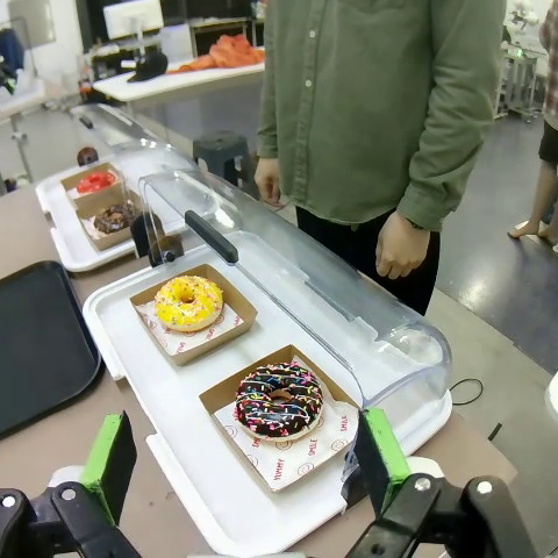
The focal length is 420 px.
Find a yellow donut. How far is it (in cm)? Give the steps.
Position in the image: (190, 301)
Edge pixels: (155, 307), (222, 299)
Size in pixels = √((222 - 155)² + (307 - 299)²) = 67 px
Real size ≈ 9.2 cm
Depth = focal length × real size / size in pixels = 420 × 9.2 / 67 = 57.7 cm
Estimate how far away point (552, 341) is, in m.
1.472
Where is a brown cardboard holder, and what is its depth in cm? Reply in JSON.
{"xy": [233, 297], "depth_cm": 58.3}
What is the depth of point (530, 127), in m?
3.485
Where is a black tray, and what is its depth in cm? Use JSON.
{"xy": [19, 351], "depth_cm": 54.9}
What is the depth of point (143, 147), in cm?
67.5
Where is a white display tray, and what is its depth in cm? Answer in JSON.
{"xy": [220, 491], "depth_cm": 39.4}
